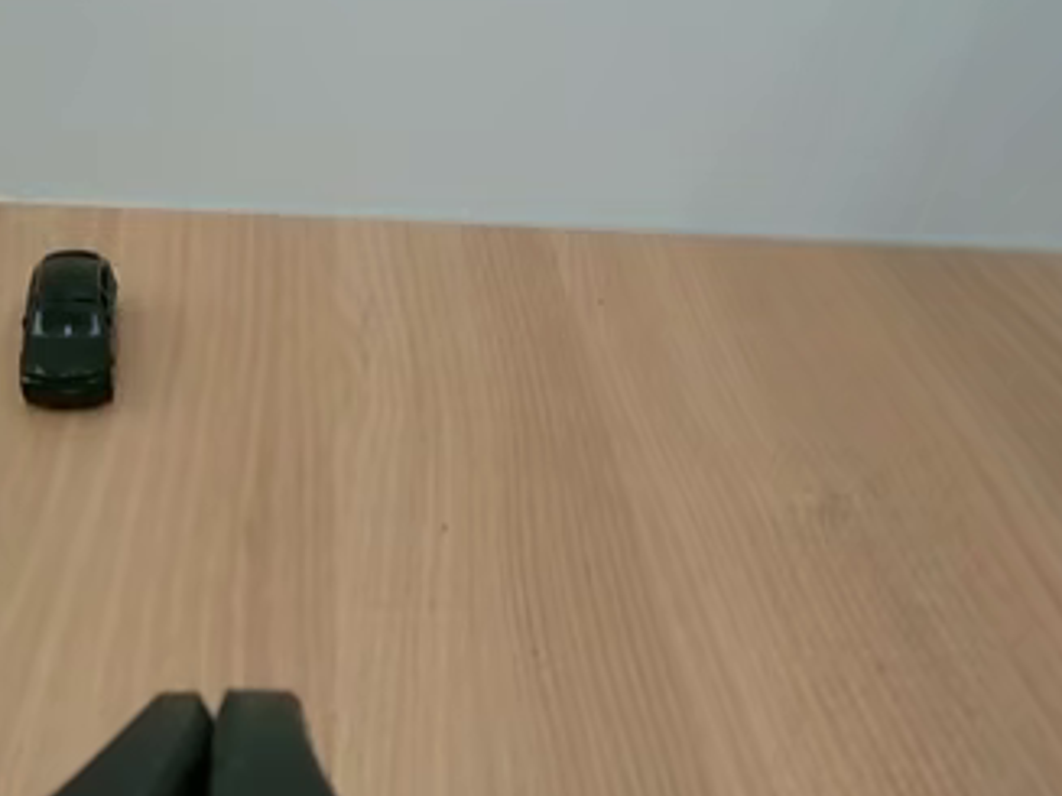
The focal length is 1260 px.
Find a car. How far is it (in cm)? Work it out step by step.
Location: (63, 329)
Edge pixels: (24, 331), (115, 331)
Span in the image = 115 − 24 = 91 px
Real span ≈ 2.7 cm
Depth = focal length × real span / span in the image = 1260 × 2.7 / 91 = 37.4 cm
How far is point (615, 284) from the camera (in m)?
0.459
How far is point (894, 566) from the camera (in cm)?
34.0
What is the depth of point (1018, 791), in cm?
27.9
